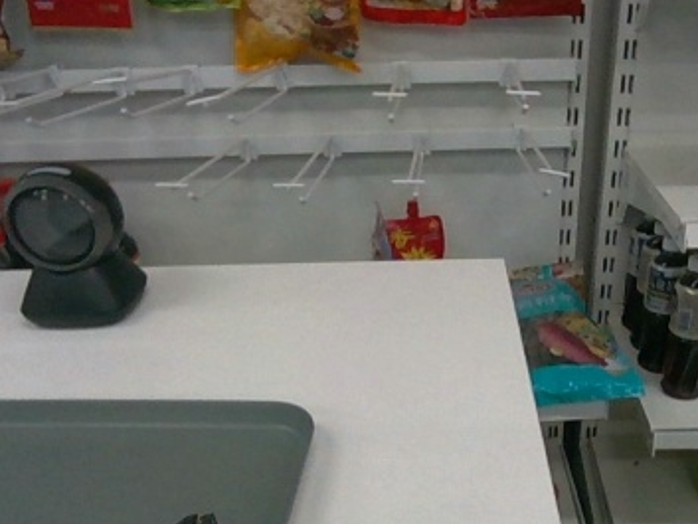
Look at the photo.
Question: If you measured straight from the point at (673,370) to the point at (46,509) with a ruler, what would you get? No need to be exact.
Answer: 83 centimeters

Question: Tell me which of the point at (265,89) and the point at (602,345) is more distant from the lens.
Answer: the point at (265,89)

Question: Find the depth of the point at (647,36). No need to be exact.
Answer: 111 centimeters

